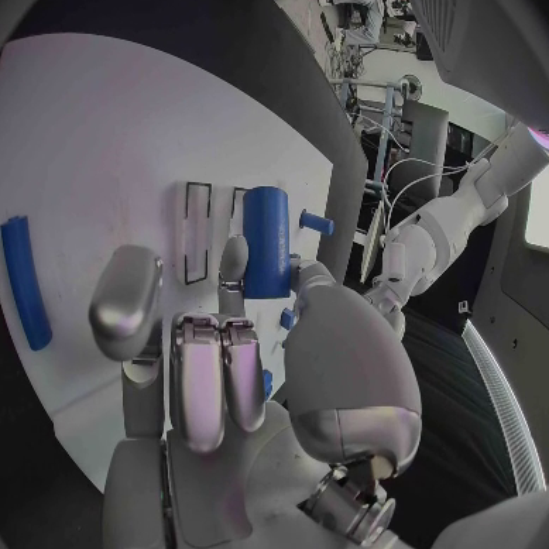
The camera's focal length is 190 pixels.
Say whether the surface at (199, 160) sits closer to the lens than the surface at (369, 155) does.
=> yep
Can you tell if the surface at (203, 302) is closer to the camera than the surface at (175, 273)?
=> nope
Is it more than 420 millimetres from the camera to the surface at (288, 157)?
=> nope
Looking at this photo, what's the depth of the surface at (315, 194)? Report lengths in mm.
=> It's roughly 277 millimetres from the lens.
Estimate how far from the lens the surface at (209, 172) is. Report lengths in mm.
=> It's roughly 128 millimetres from the lens.
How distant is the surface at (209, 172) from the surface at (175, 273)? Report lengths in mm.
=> That's roughly 64 millimetres.
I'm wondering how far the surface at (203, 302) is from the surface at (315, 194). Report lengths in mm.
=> ~209 millimetres
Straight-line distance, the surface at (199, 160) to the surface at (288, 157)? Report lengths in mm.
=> The distance is about 114 millimetres.
